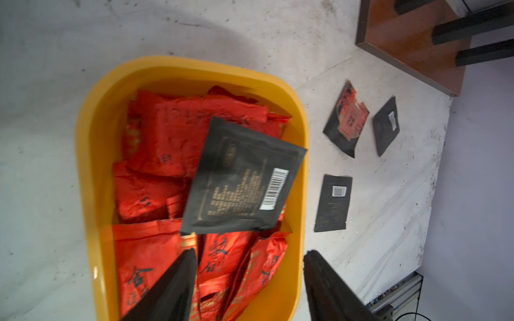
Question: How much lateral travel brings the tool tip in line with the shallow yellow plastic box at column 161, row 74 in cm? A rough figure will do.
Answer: left 6

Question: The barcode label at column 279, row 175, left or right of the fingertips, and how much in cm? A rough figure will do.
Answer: right 2

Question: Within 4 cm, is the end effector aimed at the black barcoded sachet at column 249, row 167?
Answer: Yes

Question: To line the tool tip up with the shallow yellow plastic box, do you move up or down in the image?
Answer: up

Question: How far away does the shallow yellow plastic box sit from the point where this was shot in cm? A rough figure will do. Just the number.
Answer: 11

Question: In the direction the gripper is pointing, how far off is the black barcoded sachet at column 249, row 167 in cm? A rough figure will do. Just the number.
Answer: 5

